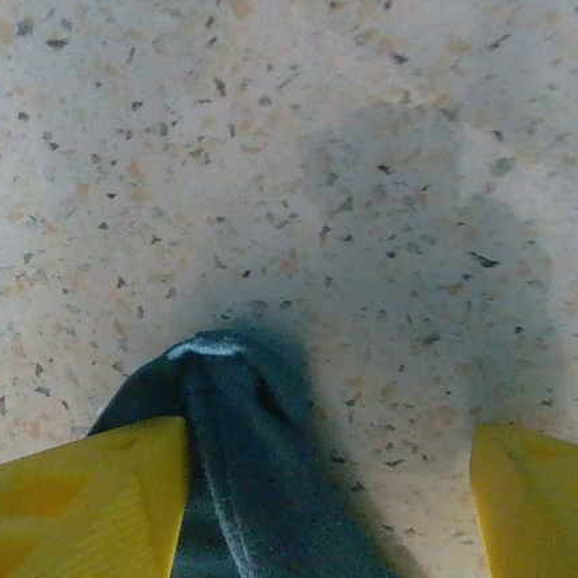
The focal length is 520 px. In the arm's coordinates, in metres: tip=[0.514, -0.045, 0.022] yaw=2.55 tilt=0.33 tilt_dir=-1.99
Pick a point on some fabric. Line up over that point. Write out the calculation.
Fabric: pixel (264, 517)
Going straight down, the gripper lands at: (331, 429)
Error right in the image ≈ -0.011 m
Error up in the image ≈ -0.011 m
Image right, in the arm's axes = (cos(yaw), sin(yaw)) = (cos(2.55), sin(2.55)) = (-0.830, 0.558)
Image up, in the arm's axes = (-sin(yaw), cos(yaw)) = (-0.558, -0.830)
Move = error right * image right + error up * image up = -0.011 * (-0.830, 0.558) + (-0.011) * (-0.558, -0.830) = (0.015, 0.003) m
Target = tip + move = (0.514, -0.045) + (0.015, 0.003) = (0.529, -0.042) m
Distance to move = sqrt(0.015^2 + 0.003^2) = 0.015 m
Lined up before moving (within 0.02 m)? 0.015 < 0.02, so yes
